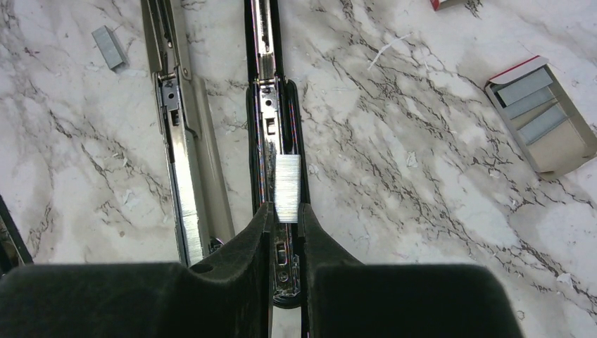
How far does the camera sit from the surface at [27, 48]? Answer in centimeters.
24.9
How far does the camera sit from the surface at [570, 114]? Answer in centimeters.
20.4
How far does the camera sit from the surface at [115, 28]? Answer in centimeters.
24.4
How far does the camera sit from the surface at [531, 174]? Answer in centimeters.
20.5
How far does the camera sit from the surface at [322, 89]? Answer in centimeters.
22.4
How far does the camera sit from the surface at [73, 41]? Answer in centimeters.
24.6
